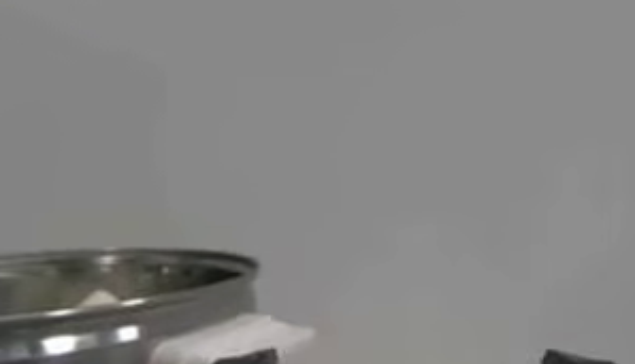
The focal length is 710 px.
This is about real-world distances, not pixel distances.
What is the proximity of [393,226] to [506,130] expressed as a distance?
125 millimetres

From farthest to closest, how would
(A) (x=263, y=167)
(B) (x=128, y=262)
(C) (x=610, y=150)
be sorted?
(A) (x=263, y=167) → (C) (x=610, y=150) → (B) (x=128, y=262)

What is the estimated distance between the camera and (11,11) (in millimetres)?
656

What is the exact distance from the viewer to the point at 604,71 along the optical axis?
1.839 feet

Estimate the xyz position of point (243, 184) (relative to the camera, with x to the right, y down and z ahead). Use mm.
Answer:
(-63, 2, 627)

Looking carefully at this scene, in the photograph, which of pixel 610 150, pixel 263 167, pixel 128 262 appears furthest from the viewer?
pixel 263 167

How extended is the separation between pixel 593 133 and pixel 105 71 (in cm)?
42.4

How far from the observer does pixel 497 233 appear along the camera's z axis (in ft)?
1.934

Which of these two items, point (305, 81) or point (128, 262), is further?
point (305, 81)

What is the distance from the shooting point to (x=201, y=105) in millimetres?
628

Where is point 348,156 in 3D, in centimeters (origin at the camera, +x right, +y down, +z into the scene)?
(2.8, -2.2, 60.6)

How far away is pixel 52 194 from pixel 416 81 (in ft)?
1.132

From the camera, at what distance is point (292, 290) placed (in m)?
0.629

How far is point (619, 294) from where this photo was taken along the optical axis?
578mm

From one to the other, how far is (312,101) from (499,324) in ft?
0.827

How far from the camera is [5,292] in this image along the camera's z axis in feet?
1.679

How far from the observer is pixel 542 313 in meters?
0.592

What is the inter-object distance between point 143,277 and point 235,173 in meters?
0.155

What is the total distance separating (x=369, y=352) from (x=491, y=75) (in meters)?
0.263

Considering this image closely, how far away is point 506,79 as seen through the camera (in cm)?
57.3

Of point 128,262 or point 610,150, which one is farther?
point 610,150

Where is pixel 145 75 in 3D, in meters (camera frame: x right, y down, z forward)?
(-0.148, -0.093, 0.635)
